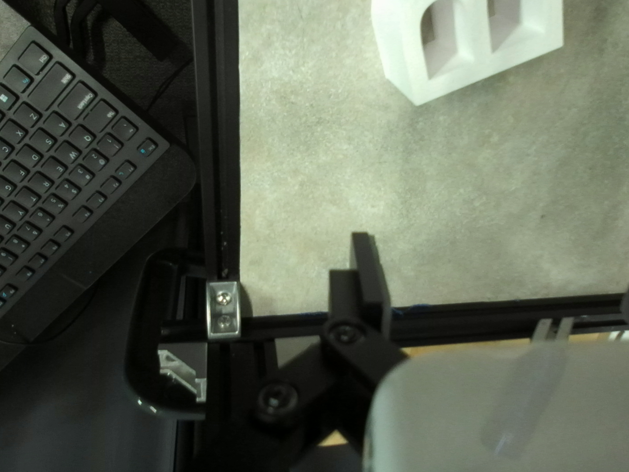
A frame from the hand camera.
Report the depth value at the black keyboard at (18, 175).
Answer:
0.382 m
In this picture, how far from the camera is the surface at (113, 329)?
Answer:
0.798 m
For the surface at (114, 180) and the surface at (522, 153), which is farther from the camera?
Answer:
the surface at (114, 180)
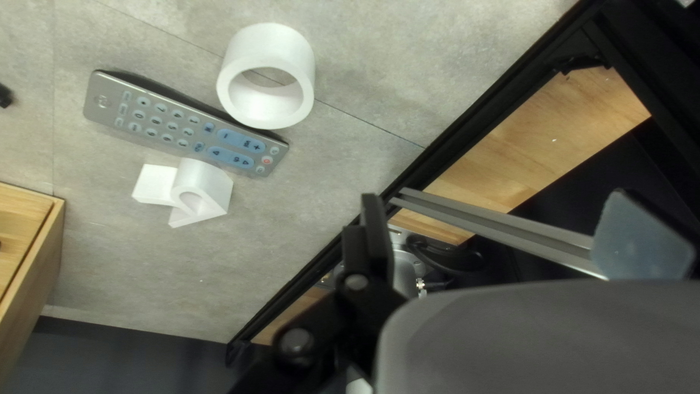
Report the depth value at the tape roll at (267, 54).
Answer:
0.247 m
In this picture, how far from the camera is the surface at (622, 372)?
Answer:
0.068 m
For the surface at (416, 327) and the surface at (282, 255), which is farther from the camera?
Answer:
the surface at (282, 255)
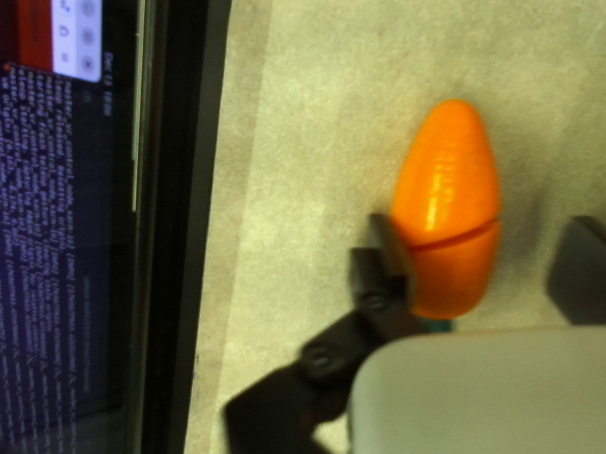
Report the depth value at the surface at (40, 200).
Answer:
0.134 m
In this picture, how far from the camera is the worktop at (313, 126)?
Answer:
0.147 m
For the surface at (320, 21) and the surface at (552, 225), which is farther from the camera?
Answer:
the surface at (552, 225)
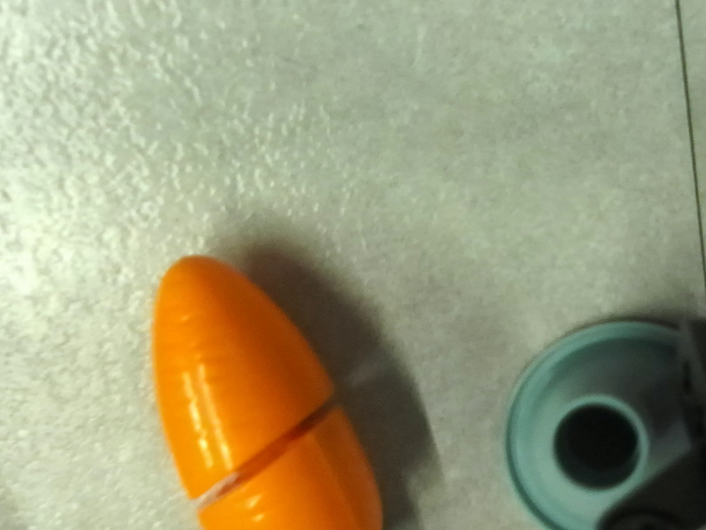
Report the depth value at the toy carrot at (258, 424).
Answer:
0.171 m
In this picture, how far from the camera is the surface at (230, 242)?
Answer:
0.192 m
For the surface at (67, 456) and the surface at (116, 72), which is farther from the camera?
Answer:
the surface at (67, 456)
